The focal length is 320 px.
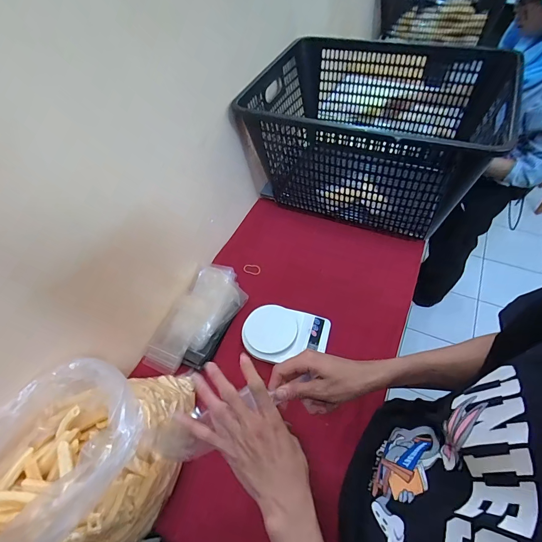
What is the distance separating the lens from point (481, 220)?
1192 millimetres

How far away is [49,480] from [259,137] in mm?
745

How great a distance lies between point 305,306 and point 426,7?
1.571 m

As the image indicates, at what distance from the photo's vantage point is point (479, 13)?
1.385 metres

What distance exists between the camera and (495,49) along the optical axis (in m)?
0.771

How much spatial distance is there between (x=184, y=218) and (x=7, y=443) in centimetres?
50.0

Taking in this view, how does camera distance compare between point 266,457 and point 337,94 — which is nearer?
point 266,457

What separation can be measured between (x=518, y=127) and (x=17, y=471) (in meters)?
1.278

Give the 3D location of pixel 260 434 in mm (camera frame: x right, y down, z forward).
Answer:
(-13, 195, 382)

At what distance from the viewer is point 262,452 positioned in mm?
374

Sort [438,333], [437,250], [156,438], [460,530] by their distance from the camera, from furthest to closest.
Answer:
[438,333], [437,250], [156,438], [460,530]

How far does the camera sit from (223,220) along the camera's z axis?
34.80 inches

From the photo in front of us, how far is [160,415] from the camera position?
491 millimetres

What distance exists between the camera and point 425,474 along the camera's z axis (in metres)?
0.364

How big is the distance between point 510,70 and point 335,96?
0.442 m

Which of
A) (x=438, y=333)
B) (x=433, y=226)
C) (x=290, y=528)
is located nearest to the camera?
(x=290, y=528)

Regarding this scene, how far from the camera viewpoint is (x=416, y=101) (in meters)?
0.908

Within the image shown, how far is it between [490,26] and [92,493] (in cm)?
204.9

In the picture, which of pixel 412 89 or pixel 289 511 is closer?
pixel 289 511

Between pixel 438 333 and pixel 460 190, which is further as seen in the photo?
pixel 438 333

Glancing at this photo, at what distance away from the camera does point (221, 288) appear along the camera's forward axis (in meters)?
0.767

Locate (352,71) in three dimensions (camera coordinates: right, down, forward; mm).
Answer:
(236, -579, 930)

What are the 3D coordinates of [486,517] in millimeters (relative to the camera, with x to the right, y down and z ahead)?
(171, 195, 254)
